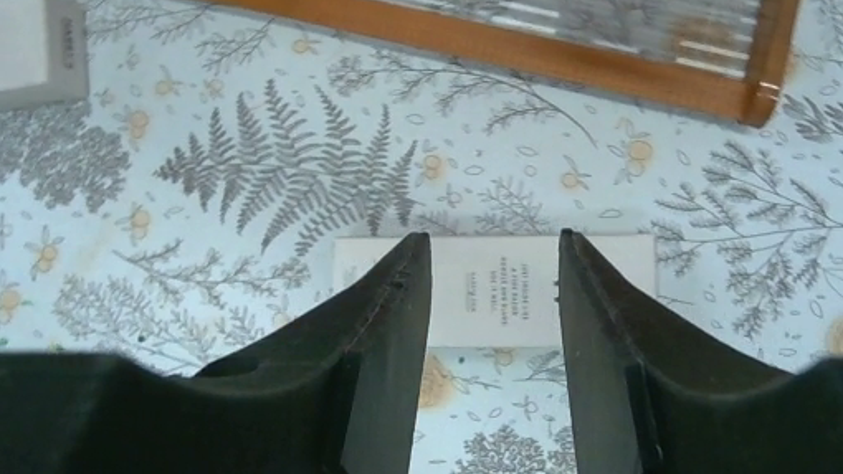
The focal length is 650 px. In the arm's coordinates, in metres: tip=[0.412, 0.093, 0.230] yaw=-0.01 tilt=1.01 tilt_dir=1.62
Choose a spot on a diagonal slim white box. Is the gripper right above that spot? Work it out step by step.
Diagonal slim white box: at (493, 281)
Going straight down, the gripper lands at: (528, 250)
Error right in the picture ≈ -0.018 m
Error up in the picture ≈ -0.016 m
Picture right, in the arm's axes = (cos(yaw), sin(yaw)) = (cos(-0.01), sin(-0.01)) = (1.000, -0.010)
Picture up, in the arm's axes = (-sin(yaw), cos(yaw)) = (0.010, 1.000)
Move = error right × picture right + error up × picture up = -0.018 × (1.000, -0.010) + (-0.016) × (0.010, 1.000) = (-0.018, -0.016) m
Goal = tip + move = (0.412, 0.093) + (-0.018, -0.016) = (0.394, 0.077) m
Distance to move = √((-0.018)² + (-0.016)²) = 0.024 m
Lined up (within 0.02 m)? 0.024 ≥ 0.02, so no
